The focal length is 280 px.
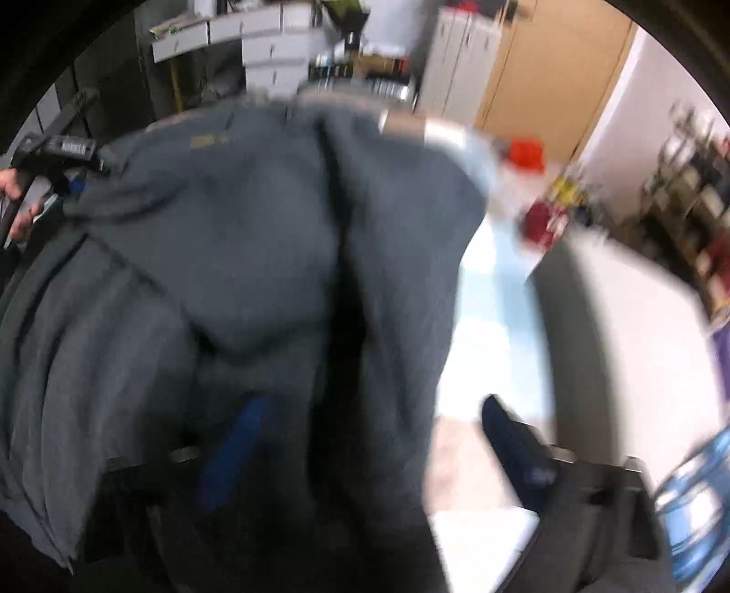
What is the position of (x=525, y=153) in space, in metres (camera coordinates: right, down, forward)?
(0.764, -0.802, 1.090)

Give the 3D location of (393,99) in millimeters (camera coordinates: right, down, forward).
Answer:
(75, -777, 808)

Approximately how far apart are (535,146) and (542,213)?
0.708 meters

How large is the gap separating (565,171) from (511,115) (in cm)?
44.6

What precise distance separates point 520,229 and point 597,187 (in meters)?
0.824

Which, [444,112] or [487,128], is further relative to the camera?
[487,128]

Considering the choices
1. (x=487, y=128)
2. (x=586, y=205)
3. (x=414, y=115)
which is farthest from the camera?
(x=487, y=128)

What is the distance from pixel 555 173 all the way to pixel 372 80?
116.5cm

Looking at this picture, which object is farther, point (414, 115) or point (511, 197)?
point (511, 197)

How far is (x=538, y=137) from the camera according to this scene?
1.241 metres

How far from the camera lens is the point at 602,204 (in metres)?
0.977

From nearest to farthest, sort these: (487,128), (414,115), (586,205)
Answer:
1. (414,115)
2. (586,205)
3. (487,128)

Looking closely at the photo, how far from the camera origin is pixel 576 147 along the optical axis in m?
1.191

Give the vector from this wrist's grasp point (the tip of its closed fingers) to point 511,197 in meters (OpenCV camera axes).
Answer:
(0.568, -0.514, 0.857)

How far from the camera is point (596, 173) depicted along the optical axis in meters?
1.130

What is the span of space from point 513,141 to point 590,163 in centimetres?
63.1

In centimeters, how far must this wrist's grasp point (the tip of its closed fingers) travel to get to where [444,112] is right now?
126.8

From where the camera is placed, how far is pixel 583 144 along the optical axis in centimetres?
115.2

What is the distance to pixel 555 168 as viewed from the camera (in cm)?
128.1

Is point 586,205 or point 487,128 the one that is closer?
point 586,205

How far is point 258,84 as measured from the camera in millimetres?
915

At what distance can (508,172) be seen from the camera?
110.5 centimetres

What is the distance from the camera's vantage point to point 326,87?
78.0 centimetres

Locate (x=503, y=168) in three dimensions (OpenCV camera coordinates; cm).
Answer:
(62.6, -69.8, 111.8)

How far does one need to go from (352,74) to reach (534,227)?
841 mm
